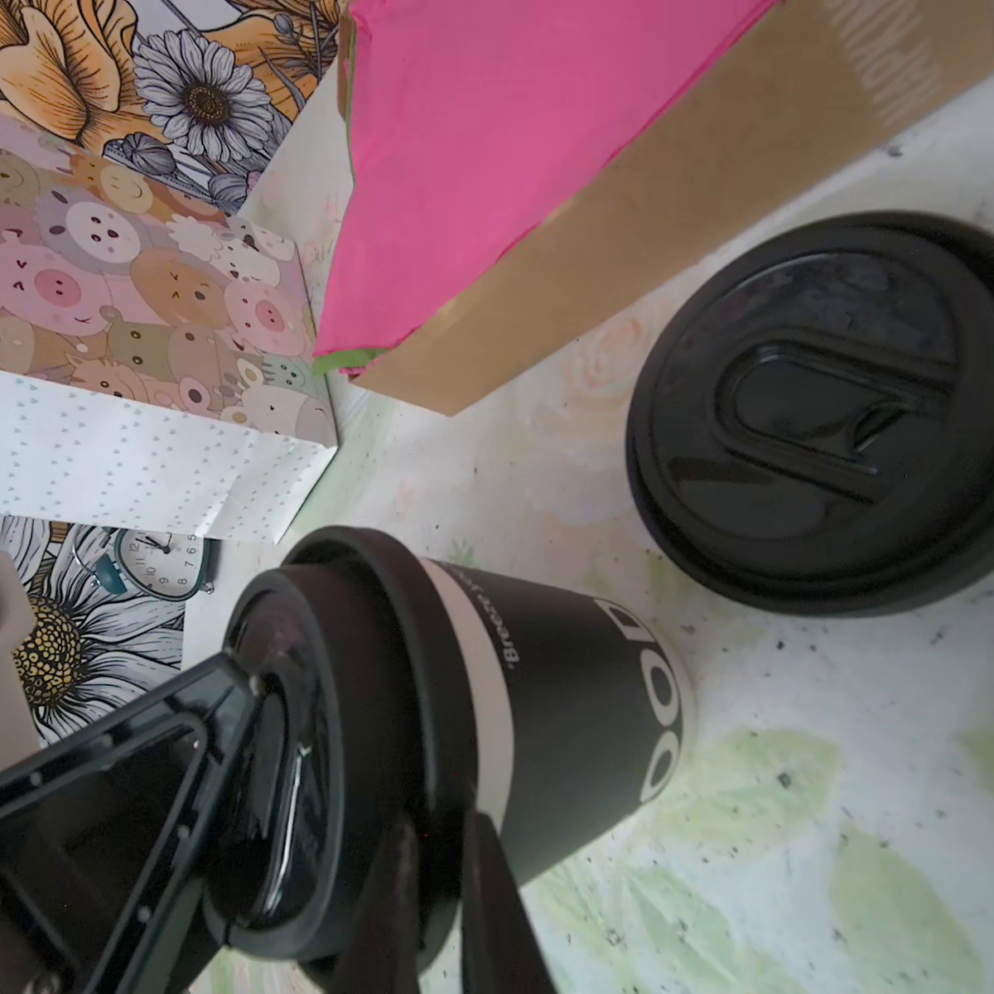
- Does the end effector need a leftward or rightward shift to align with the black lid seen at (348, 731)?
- Left, I think.
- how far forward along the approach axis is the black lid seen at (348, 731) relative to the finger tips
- Roughly 0.2 inches ahead of the tips.
